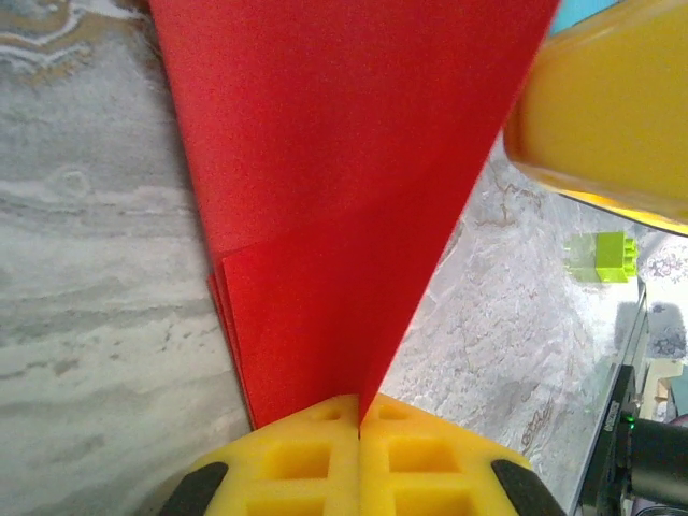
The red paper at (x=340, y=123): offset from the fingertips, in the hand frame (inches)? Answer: left by 0.1; up by 2.4; forward by 0.6
